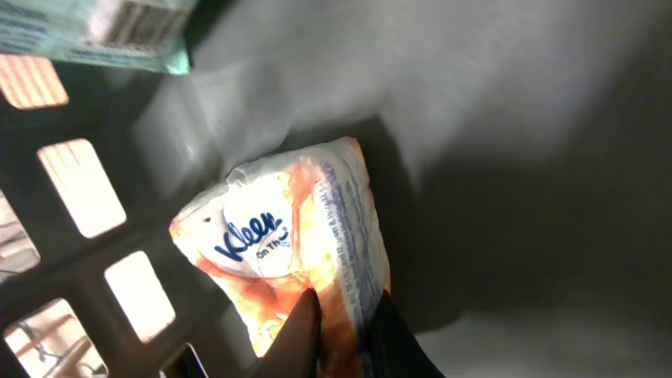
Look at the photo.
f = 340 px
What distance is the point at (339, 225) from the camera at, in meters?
0.074 m
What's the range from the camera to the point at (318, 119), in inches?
3.7 in
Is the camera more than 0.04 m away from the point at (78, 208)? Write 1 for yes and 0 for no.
1
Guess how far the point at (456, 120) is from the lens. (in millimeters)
83 mm
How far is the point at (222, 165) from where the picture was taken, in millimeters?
108 mm
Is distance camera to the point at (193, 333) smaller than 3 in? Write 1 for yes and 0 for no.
0
